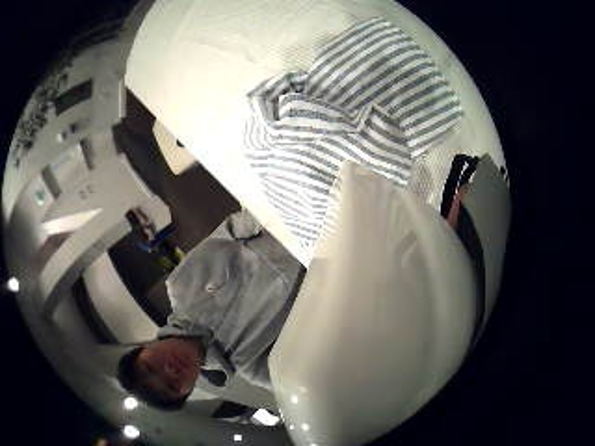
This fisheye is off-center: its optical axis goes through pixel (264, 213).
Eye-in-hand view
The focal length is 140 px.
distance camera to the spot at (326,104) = 8.5 centimeters
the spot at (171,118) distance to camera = 27.8 centimeters
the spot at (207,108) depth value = 22.5 centimeters
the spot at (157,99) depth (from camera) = 26.0 centimeters
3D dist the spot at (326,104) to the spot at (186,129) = 31.8 centimeters
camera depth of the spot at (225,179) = 30.9 centimeters
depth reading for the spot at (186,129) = 27.8 centimeters
